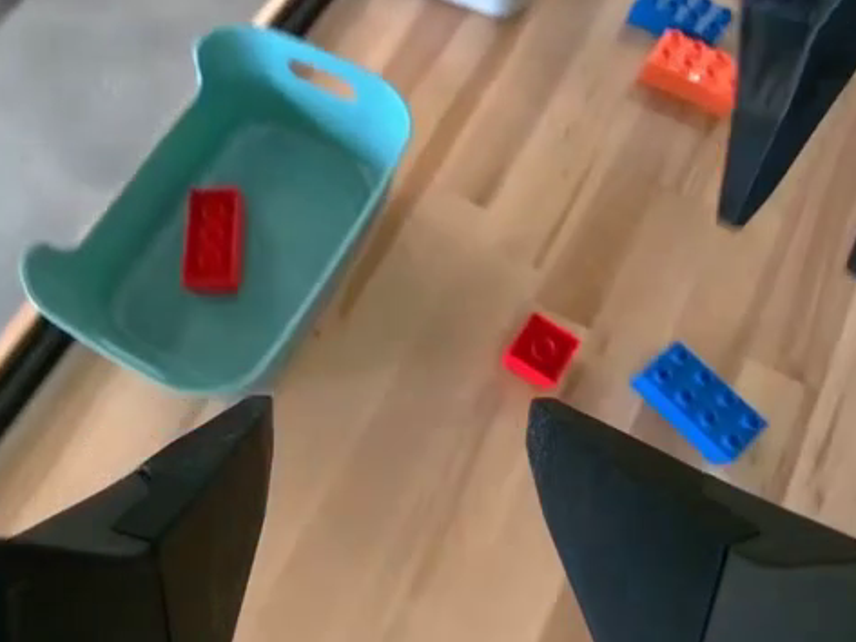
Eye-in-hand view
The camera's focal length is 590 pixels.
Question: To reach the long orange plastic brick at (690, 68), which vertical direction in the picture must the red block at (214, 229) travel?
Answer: up

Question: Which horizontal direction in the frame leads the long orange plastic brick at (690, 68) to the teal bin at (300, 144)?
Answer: left

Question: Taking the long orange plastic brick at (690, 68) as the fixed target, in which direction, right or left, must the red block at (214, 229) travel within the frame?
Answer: right

